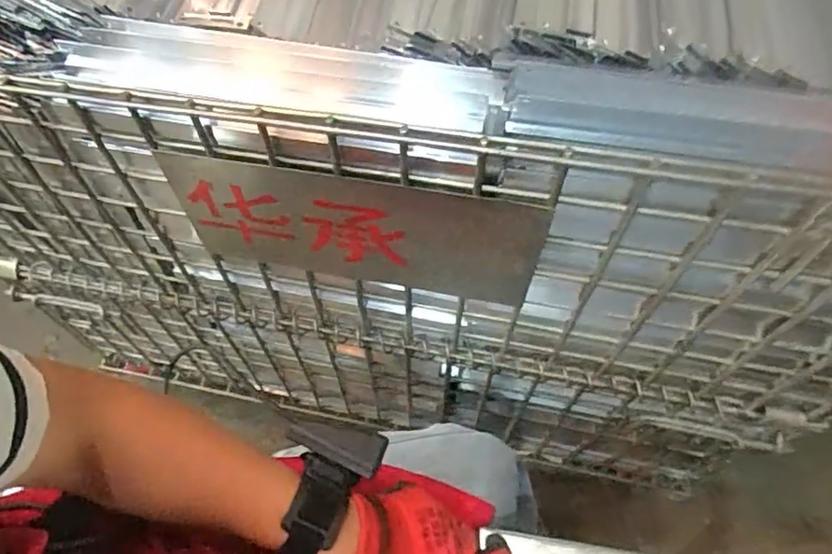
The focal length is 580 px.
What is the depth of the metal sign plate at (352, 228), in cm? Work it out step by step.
Endpoints: (172, 191), (542, 252)
True size ≈ 31.7 cm
Apparent size = √((542 − 172)² + (252 − 191)²) = 375 px
Distance from the camera = focal length × true size / apparent size = 580 × 31.7 / 375 = 49.0 cm
